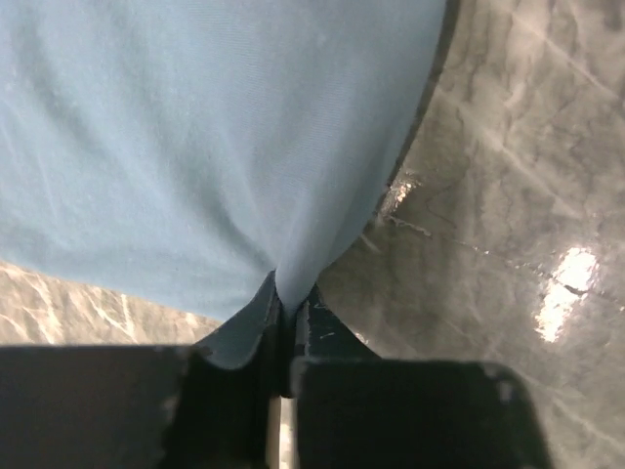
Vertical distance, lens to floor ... 136 millimetres
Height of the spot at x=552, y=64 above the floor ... 0 millimetres
